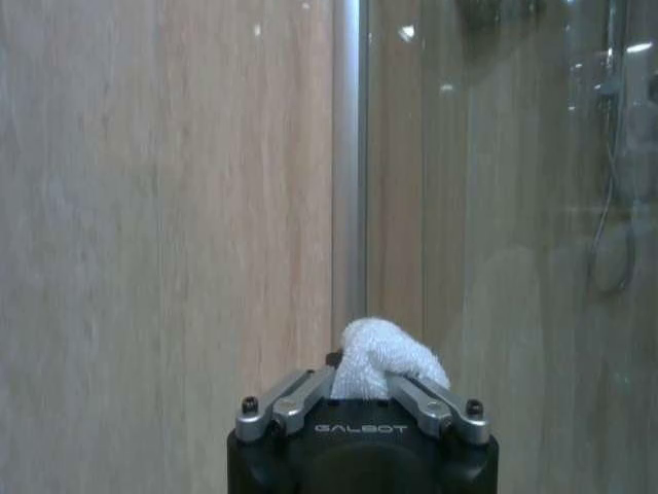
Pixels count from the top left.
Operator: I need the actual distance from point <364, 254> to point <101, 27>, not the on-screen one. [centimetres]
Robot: 34.4 centimetres
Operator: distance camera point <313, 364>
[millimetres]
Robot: 457 millimetres
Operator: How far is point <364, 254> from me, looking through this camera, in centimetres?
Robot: 48.0 centimetres
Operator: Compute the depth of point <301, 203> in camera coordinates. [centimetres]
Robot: 42.9 centimetres
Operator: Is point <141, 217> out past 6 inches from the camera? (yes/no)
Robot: yes
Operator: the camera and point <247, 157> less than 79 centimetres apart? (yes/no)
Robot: yes
